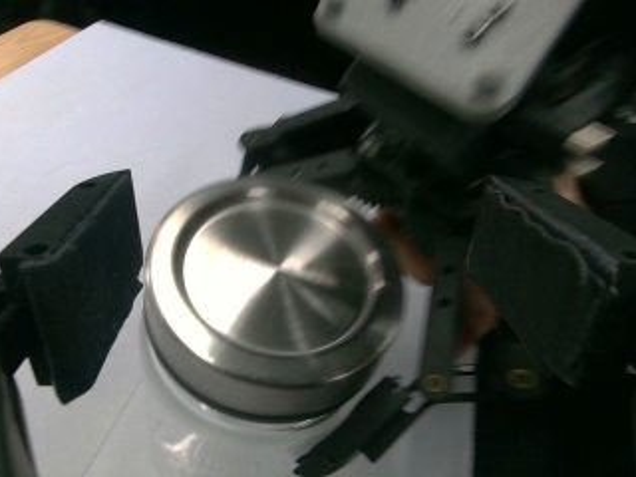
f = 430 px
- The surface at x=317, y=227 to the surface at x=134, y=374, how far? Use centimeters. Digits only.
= 18.2
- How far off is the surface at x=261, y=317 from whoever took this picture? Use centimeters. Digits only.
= 11.1
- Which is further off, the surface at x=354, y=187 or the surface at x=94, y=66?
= surface at x=94, y=66
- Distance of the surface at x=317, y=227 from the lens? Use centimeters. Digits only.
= 13.1
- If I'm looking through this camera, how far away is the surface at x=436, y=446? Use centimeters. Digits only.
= 26.2
